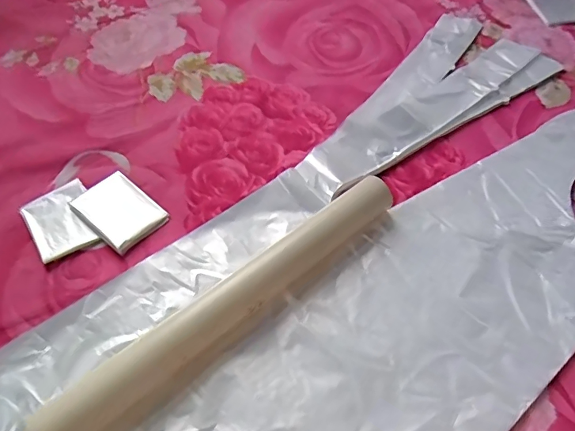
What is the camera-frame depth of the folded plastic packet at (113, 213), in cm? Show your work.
Edges: (93, 185), (146, 236)
Actual size across the line of sight: about 7.6 cm
Size in pixels = sqrt((146 - 93)^2 + (236 - 185)^2) = 74 px
Focal length: about 450 px
Depth = focal length * actual size / size in pixels = 450 * 7.6 / 74 = 46.2 cm
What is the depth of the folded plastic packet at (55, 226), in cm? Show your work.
Edges: (23, 218), (86, 190)
Actual size across the line of sight: about 7.2 cm
Size in pixels = sqrt((86 - 23)^2 + (218 - 190)^2) = 69 px
Depth = focal length * actual size / size in pixels = 450 * 7.2 / 69 = 47.0 cm
